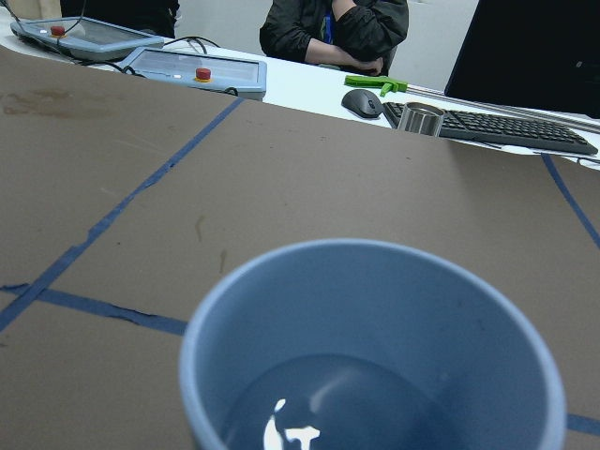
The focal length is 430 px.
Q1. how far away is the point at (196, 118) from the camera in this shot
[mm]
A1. 503

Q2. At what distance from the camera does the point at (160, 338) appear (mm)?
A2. 234

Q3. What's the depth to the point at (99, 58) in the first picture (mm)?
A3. 938

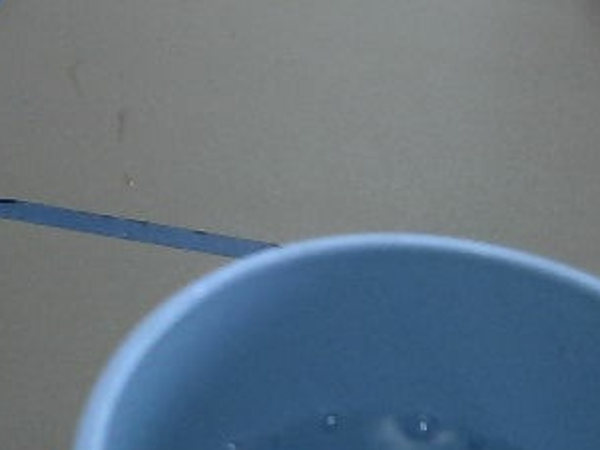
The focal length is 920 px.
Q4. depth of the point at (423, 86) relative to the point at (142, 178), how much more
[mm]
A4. 79

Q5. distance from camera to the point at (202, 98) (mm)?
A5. 371

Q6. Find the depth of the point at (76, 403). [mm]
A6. 233

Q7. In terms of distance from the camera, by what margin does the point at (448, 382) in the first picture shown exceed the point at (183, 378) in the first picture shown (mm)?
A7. 42

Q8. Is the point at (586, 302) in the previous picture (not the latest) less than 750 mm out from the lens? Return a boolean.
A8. True

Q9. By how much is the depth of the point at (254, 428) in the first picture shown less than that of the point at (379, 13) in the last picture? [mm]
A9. 276

